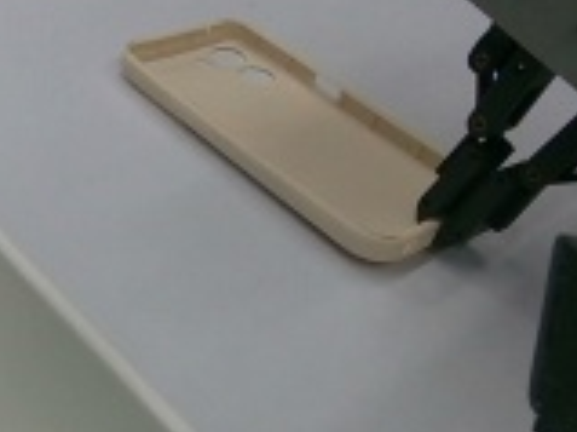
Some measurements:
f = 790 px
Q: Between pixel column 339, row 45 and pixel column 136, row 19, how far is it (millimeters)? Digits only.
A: 112
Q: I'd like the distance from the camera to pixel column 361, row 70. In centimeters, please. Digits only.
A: 42.8
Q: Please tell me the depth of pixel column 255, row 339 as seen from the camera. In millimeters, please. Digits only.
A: 267
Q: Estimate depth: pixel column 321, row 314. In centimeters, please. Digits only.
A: 28.4
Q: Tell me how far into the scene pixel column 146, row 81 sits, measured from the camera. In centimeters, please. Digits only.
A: 36.3
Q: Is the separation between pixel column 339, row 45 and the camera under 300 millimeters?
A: no
